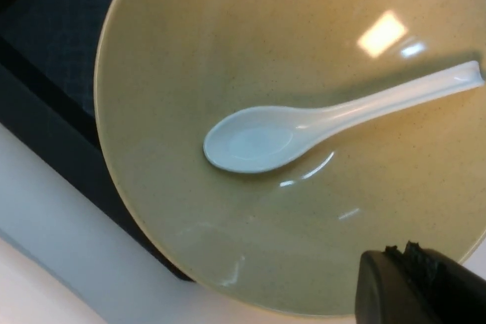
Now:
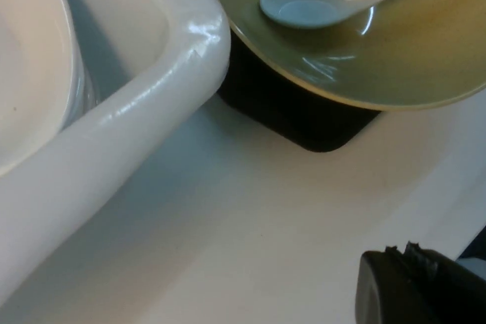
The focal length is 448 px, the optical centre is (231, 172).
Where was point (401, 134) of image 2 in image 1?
hidden
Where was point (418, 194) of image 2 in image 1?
hidden
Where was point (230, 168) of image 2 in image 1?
[197, 323]
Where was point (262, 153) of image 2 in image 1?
[229, 299]
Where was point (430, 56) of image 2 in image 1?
[399, 191]
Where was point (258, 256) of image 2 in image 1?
out of view
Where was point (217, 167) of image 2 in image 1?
out of view
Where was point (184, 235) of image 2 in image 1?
out of view
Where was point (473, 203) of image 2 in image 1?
hidden
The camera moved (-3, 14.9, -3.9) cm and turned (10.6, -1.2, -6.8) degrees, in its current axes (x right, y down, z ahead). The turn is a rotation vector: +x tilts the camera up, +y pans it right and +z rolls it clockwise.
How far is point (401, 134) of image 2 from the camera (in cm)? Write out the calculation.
In image 1: hidden, so can't triangulate
Estimated depth ≈ 33.2 cm
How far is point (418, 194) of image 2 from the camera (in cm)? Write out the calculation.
In image 1: hidden, so can't triangulate
Estimated depth ≈ 32.5 cm
